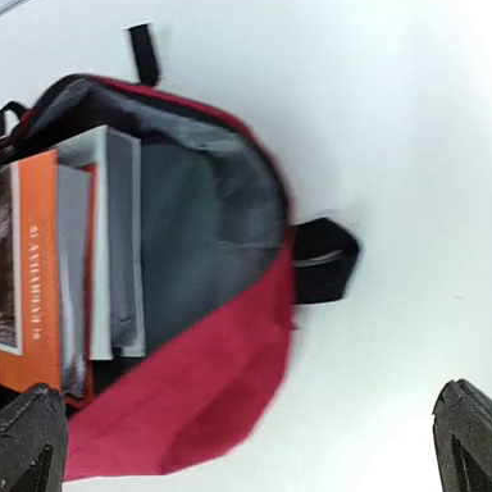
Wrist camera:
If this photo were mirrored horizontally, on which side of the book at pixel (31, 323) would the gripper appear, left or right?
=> left
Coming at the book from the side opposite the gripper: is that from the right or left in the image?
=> left
